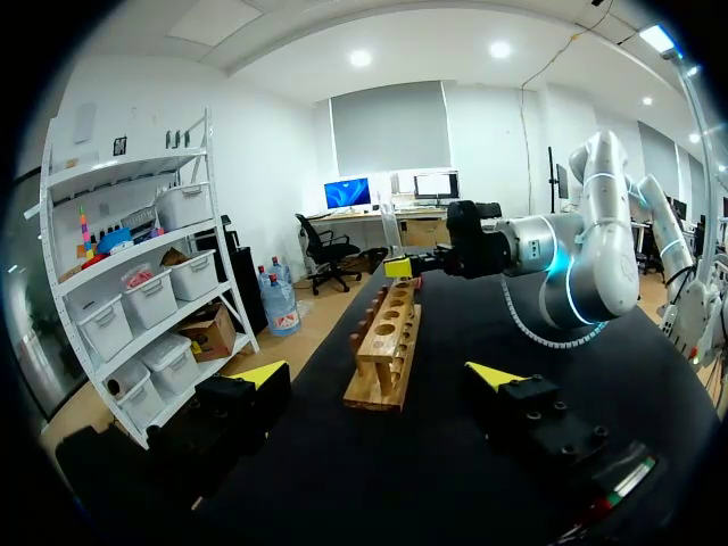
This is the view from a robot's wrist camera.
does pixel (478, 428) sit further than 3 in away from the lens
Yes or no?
yes

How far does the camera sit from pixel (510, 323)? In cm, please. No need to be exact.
36 cm

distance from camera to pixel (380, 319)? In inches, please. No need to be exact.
11 in

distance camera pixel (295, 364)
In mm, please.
1447 mm

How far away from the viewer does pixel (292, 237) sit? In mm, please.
2785 mm

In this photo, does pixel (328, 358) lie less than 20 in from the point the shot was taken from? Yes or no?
yes

